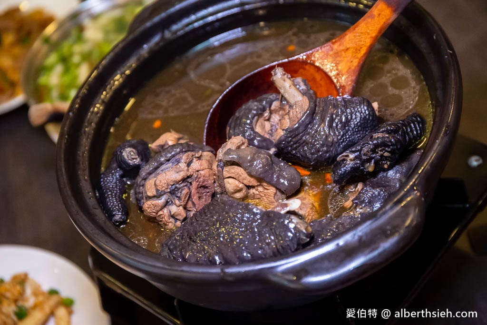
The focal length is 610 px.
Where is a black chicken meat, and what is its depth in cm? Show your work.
Position in the image: (235, 235)
Opposite edges: (163, 243), (309, 229)
Span in pixels = √((309 - 163)² + (243 - 229)²) = 147 px
Actual span ≈ 9.0 cm
Distance from the camera = focal length · actual span / span in pixels = 610 · 9.0 / 147 = 37.3 cm
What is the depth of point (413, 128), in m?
0.401
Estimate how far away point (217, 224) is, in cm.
38.4
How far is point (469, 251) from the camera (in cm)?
50.1
